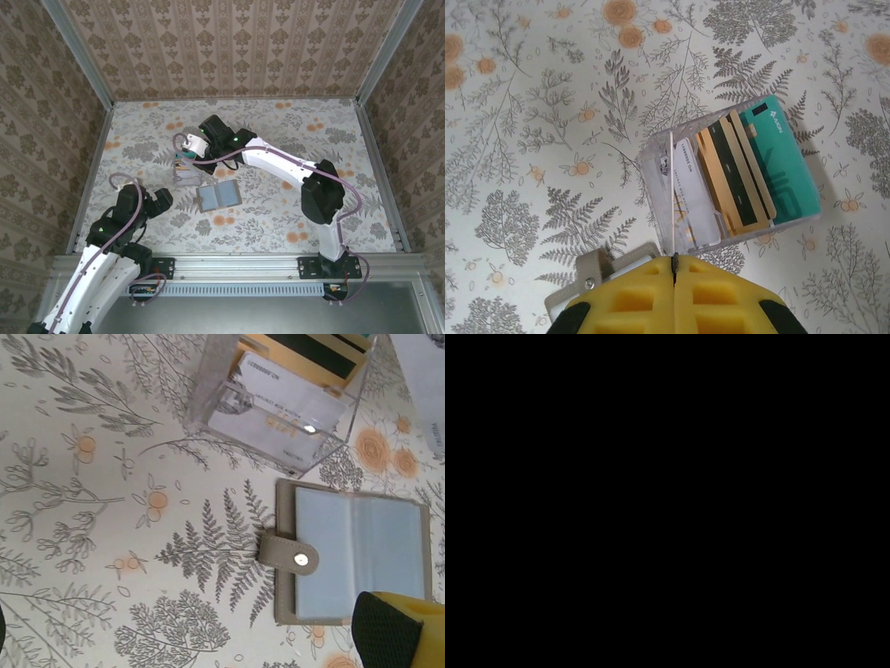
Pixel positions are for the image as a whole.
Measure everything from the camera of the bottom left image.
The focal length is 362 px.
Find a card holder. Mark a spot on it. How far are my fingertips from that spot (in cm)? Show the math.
Where the fingertips would meet: pixel (177, 610), depth ≈ 9.4 cm
Card holder: pixel (358, 566), depth ≈ 27.7 cm
Ahead = object depth − fingertip depth = 27.7 − 9.4 = 18.3 cm
Right of the fingertips ≈ 14.4 cm
Down from the fingertips ≈ 3.4 cm
Straight-line distance = √(ahead² + right² + down²) = √(18.3² + 14.4² + 3.4²) = 23.5 cm
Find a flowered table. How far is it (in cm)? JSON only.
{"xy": [11, 488], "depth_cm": 20.6}
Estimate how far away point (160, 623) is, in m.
0.222
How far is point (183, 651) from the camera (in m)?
0.225
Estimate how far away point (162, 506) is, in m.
0.237
